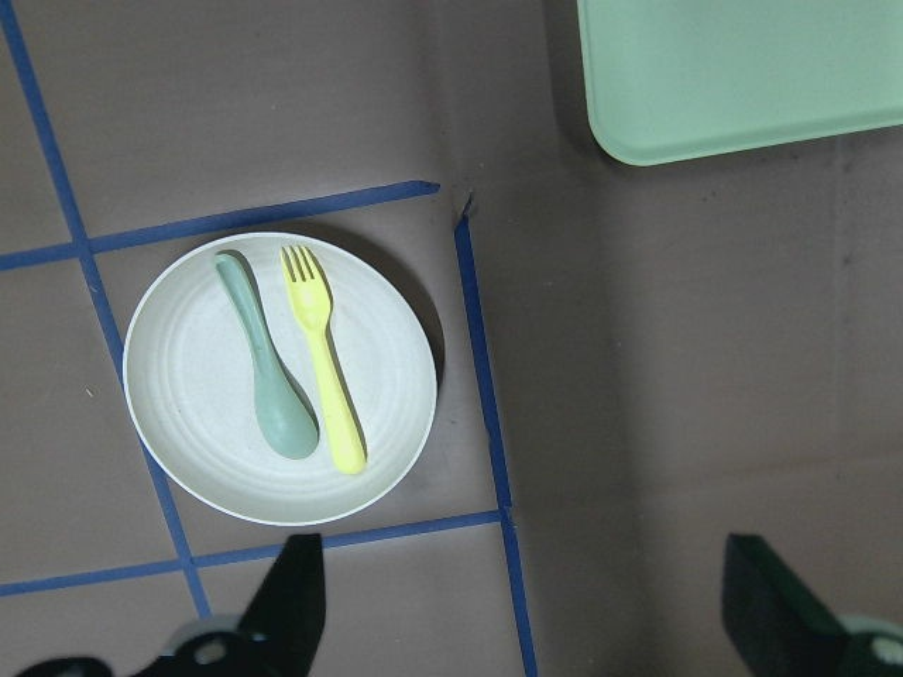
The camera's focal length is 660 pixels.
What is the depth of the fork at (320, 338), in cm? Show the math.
Actual size ≈ 15.9 cm
Opposite edges: (297, 246), (354, 473)
Size in the image = √((354 − 297)² + (473 − 246)²) = 234 px
Distance = focal length × actual size / size in the image = 660 × 15.9 / 234 = 44.8 cm
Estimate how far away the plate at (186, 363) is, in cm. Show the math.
Actual size ≈ 19.9 cm
Opposite edges: (125, 340), (432, 417)
Size in the image = √((432 − 125)² + (417 − 340)²) = 317 px
Distance = focal length × actual size / size in the image = 660 × 19.9 / 317 = 41.4 cm
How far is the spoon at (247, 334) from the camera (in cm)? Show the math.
Actual size ≈ 14.9 cm
Opposite edges: (214, 257), (301, 457)
Size in the image = √((301 − 214)² + (457 − 257)²) = 218 px
Distance = focal length × actual size / size in the image = 660 × 14.9 / 218 = 45.1 cm
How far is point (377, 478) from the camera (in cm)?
45.6
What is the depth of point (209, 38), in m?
0.381
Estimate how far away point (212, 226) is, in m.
0.416
